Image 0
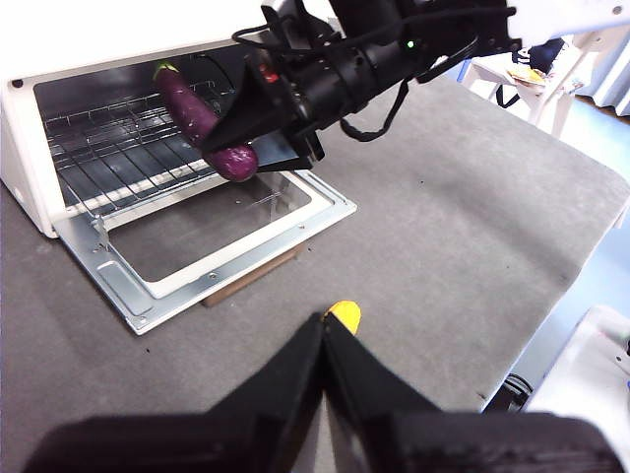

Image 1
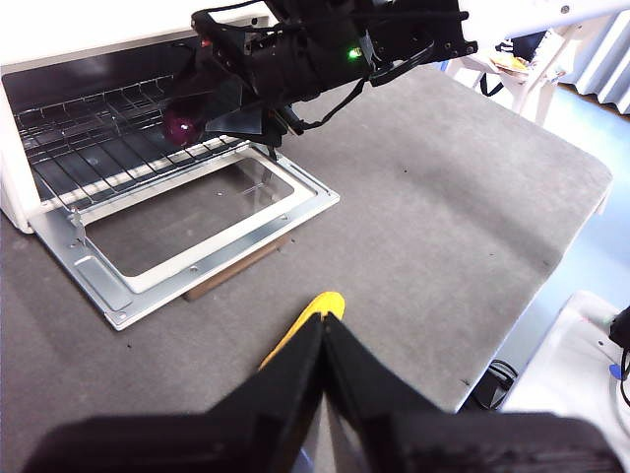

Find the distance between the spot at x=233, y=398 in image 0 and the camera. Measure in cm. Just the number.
8.4

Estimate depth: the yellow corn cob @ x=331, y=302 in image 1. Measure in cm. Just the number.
44.6

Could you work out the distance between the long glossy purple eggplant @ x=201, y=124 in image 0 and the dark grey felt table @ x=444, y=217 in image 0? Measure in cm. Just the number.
37.5

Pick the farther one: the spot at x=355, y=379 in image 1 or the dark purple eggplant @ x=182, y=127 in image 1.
dark purple eggplant @ x=182, y=127 in image 1

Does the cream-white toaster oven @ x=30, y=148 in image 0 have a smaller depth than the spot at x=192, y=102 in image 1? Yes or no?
yes

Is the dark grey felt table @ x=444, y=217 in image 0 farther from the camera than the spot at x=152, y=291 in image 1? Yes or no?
yes

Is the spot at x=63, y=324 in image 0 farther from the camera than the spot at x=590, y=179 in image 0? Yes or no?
no

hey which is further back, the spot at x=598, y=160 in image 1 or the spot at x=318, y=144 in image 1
spot at x=598, y=160 in image 1

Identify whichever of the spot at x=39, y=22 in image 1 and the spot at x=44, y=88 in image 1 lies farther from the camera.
spot at x=44, y=88 in image 1

